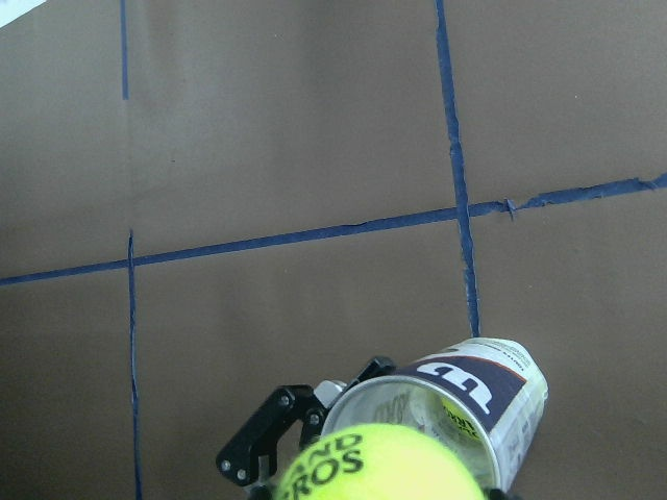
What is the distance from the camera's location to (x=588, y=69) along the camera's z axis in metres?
0.362

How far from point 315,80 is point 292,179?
0.327 ft

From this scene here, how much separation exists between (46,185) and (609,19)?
27.18 inches

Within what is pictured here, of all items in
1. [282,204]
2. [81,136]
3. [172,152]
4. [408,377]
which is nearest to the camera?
[408,377]

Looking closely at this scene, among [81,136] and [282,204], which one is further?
[81,136]

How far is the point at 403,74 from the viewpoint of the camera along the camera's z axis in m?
0.431

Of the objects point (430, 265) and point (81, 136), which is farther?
point (81, 136)

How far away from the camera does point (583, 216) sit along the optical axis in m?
0.358

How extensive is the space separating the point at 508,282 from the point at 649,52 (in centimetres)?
19.3

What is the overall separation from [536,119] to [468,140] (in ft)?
0.175

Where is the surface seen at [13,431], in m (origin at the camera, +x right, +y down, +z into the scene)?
(-0.454, 0.259, 0.676)

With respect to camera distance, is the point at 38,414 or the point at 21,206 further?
the point at 21,206

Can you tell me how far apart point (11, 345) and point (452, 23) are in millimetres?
711

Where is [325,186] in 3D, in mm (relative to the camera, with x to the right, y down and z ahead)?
(-9, -59, 462)

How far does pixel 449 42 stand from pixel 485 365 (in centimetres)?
29.1

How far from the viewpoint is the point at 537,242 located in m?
0.372

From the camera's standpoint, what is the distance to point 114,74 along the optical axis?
24.36 inches

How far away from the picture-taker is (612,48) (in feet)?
1.165

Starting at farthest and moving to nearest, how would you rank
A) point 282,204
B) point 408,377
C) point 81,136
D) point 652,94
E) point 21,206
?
point 21,206, point 81,136, point 282,204, point 652,94, point 408,377

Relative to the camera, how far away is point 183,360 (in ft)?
1.752

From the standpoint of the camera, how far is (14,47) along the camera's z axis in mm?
734

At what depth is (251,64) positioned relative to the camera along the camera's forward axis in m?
0.514

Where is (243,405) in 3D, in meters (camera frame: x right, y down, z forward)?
(-0.094, 0.161, 0.493)
